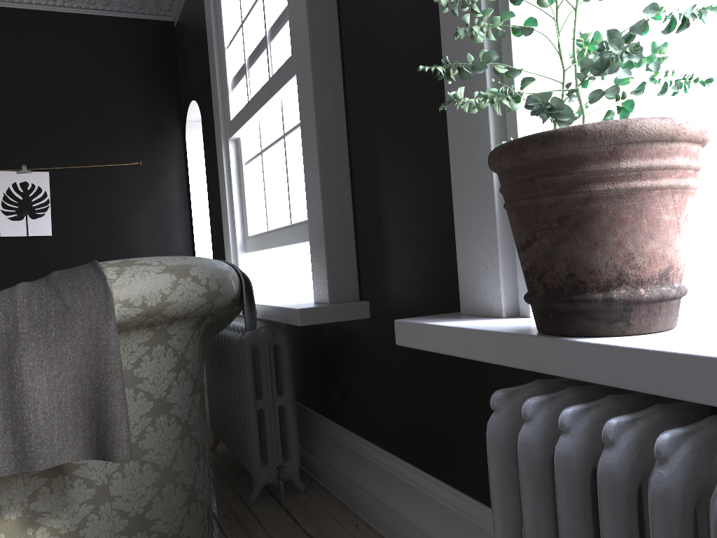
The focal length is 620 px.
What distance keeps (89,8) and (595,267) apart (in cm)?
599

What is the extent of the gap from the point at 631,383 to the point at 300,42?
6.72 ft

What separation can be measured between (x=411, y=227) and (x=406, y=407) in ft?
2.13

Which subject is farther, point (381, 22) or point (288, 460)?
point (288, 460)

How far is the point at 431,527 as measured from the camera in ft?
6.86

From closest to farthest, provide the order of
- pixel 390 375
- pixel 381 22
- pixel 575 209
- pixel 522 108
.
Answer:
pixel 575 209 → pixel 522 108 → pixel 381 22 → pixel 390 375

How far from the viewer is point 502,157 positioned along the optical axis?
42.3 inches

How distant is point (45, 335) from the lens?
5.49ft

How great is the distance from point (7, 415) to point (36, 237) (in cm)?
441

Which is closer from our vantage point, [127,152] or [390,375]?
[390,375]

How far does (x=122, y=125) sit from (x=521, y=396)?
5.56 meters

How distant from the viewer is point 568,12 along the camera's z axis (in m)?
1.57

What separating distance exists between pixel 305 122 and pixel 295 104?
0.47m

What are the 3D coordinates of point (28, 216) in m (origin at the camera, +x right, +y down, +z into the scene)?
(-2.91, -0.57, 5.46)

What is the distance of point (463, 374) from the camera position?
1878mm

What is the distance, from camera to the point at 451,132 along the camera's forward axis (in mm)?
1582

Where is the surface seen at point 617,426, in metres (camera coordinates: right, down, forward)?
(0.37, 0.21, 0.88)

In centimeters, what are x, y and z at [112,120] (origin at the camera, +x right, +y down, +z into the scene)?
(-229, -150, 576)

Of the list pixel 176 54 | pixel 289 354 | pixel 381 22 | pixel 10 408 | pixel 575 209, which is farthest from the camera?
pixel 176 54

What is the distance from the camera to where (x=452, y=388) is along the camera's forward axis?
1.94 m

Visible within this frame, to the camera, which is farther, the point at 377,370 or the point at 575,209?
the point at 377,370

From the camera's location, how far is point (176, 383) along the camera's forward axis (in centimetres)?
213

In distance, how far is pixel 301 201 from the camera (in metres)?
2.99
